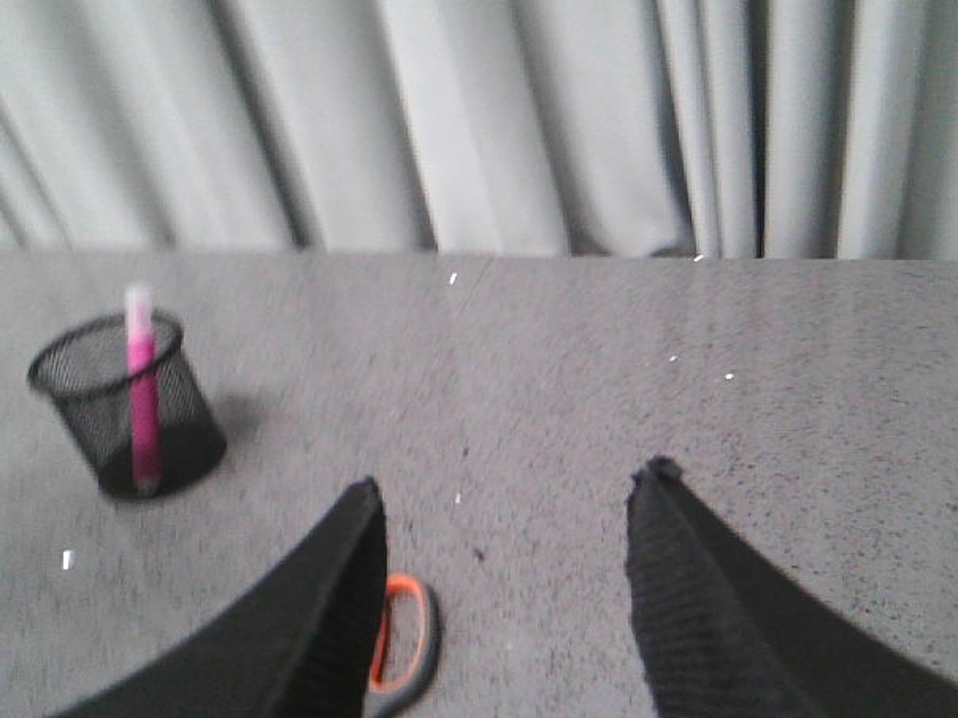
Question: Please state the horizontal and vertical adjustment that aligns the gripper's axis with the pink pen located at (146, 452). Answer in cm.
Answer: You'd move 22.2cm to the left and 17.4cm down.

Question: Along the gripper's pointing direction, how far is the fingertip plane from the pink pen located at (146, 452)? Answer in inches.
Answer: It's 12.9in.

